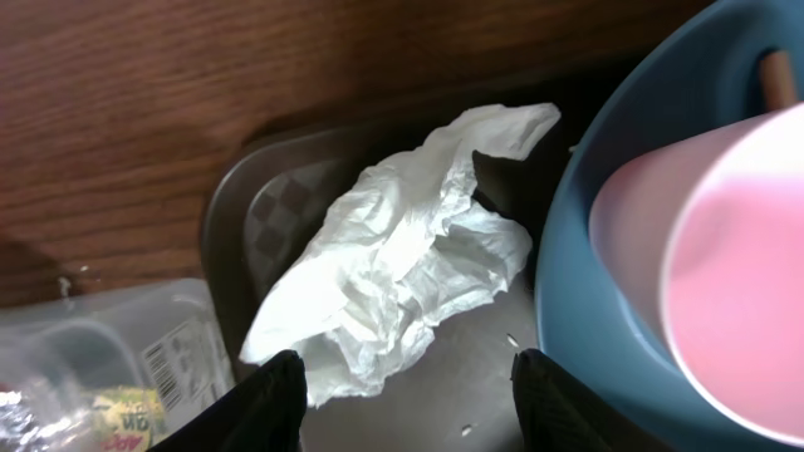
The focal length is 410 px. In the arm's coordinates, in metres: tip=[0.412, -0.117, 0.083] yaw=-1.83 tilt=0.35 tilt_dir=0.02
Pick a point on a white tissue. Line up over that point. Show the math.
White tissue: at (411, 258)
Where the gripper would land: (418, 292)
Gap right in the picture: about -0.003 m
Gap up in the picture: about 0.014 m
Picture right, in the arm's axes = (cos(yaw), sin(yaw)) = (cos(-1.83), sin(-1.83)) = (-0.256, -0.967)
Picture up, in the arm's axes = (-sin(yaw), cos(yaw)) = (0.967, -0.256)
Move = gap right * picture right + gap up * picture up = -0.003 * (-0.256, -0.967) + 0.014 * (0.967, -0.256) = (0.014, -0.001) m
Goal = tip + move = (0.412, -0.117) + (0.014, -0.001) = (0.426, -0.118) m
Length of the move = sqrt(0.014^2 + (-0.001)^2) = 0.014 m
Lined up before moving (within 0.02 m)? 0.014 < 0.02, so yes
